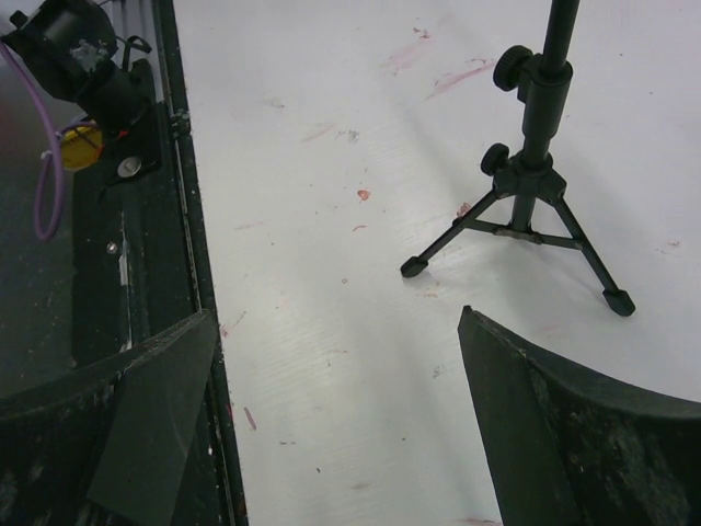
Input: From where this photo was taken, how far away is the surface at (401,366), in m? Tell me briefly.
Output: The depth of the surface at (401,366) is 0.322 metres.
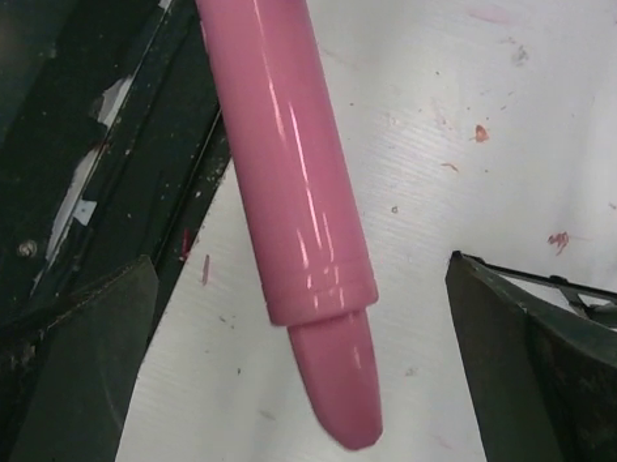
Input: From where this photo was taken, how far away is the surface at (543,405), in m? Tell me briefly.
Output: The depth of the surface at (543,405) is 0.087 metres.
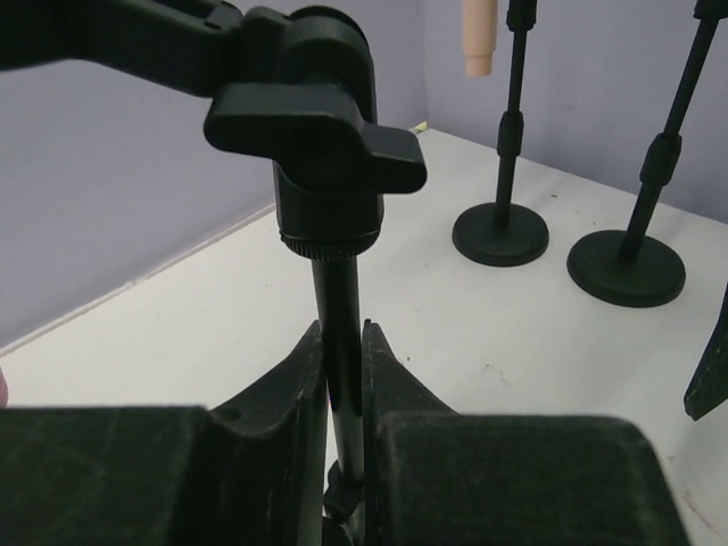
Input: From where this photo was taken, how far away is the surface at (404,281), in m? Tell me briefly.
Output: The depth of the surface at (404,281) is 0.491 metres.
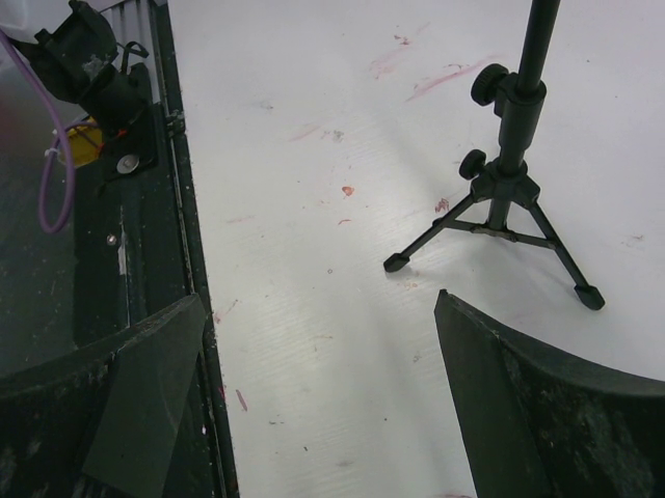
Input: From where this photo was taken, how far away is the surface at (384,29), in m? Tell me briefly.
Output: The depth of the surface at (384,29) is 0.494 metres.
